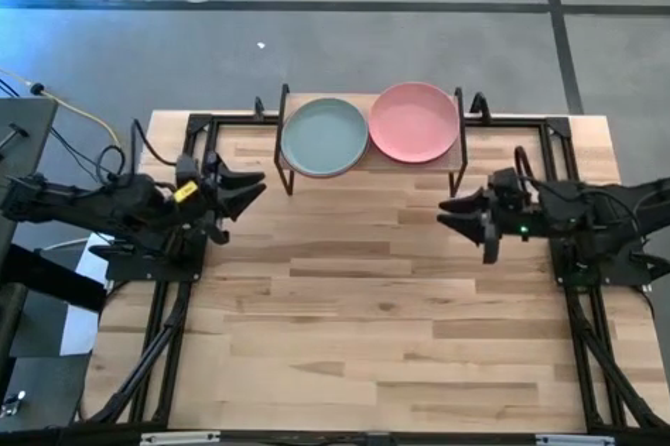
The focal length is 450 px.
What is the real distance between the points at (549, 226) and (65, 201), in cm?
80.1
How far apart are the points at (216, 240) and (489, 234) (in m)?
0.414
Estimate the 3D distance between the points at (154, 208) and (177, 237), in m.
0.238
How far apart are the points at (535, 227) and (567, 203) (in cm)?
8.8
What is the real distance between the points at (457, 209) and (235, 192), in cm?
37.0
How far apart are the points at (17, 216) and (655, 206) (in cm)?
108.4
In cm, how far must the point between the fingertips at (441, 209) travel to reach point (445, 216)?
2.4
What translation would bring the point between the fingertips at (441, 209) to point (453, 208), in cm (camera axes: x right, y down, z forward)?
2.1, -0.2, 1.1
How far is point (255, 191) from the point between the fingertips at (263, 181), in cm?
2.5
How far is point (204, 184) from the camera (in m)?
0.748
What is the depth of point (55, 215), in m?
0.852
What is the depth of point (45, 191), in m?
0.777
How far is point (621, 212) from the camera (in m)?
0.680
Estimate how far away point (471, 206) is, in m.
0.758
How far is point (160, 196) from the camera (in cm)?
71.8
